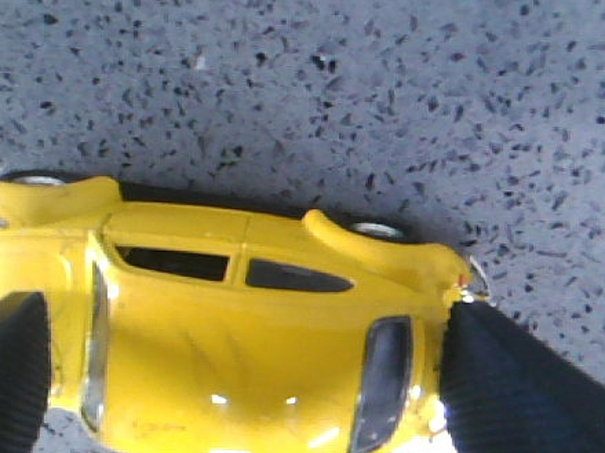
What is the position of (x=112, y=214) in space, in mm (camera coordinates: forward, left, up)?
(121, 34, 2)

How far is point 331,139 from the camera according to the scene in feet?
0.465

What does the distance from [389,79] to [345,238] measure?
0.036 metres

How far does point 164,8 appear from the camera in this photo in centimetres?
13.4

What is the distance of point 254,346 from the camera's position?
0.363 ft

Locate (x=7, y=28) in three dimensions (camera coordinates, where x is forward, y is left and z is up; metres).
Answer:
(0.134, 0.061, 0.041)

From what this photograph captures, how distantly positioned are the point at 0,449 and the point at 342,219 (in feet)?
0.260

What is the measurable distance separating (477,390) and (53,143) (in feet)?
0.316

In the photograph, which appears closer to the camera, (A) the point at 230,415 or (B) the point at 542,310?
(A) the point at 230,415

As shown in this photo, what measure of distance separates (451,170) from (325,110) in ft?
0.095

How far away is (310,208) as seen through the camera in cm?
14.6

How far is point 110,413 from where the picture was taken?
111 mm

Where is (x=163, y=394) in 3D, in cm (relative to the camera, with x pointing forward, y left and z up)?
(11.0, 2.2, -2.7)

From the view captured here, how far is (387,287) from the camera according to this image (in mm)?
119

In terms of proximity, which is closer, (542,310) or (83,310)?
(83,310)

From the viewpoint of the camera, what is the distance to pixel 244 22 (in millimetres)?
135

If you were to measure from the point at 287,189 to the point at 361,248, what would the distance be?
27 millimetres

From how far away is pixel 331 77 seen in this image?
0.138m

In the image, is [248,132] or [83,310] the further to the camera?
[248,132]

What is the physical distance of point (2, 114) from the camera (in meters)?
0.139
